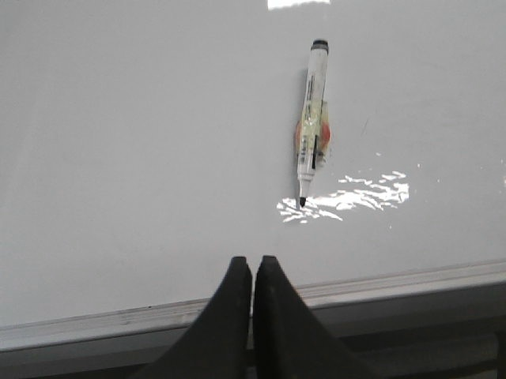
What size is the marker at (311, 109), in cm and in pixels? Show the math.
Physical size ~ 13.8 cm
Opposite edges: (302, 206), (319, 39)
Size in the image = sqrt((319 - 302)**2 + (206 - 39)**2) = 168 px
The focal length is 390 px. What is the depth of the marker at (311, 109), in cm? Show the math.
Depth = focal length * physical size / size in the image = 390 * 13.8 / 168 = 32.0 cm
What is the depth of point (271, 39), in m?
0.354
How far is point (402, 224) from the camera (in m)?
0.326
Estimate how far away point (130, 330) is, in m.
0.317
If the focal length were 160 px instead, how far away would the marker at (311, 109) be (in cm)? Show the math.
Depth = focal length * physical size / size in the image = 160 * 13.8 / 168 = 13.1 cm
